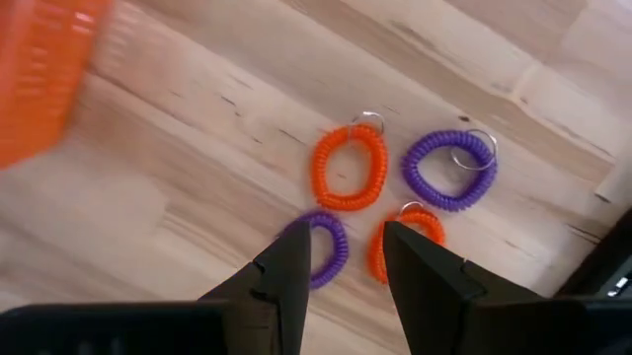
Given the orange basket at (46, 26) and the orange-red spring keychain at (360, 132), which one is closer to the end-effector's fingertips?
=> orange-red spring keychain
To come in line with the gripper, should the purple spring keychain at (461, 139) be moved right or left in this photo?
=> left
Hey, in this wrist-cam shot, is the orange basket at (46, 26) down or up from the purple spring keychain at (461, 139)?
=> up
